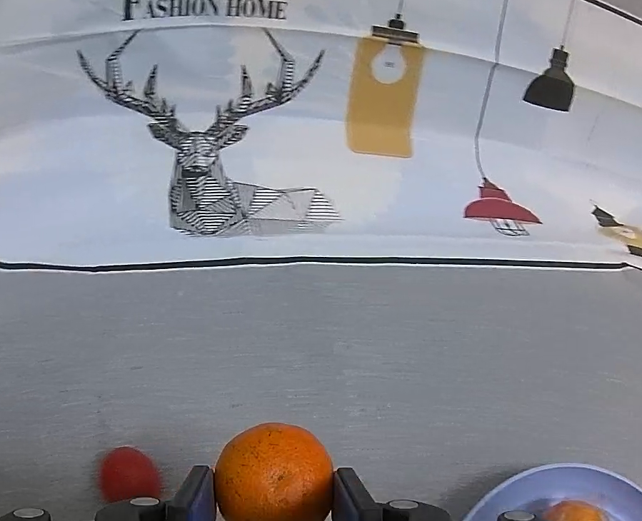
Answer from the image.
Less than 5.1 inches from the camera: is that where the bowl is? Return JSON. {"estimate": false}
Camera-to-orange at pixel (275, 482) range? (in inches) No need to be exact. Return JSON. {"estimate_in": 5}
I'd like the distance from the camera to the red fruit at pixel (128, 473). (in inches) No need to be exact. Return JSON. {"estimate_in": 8}
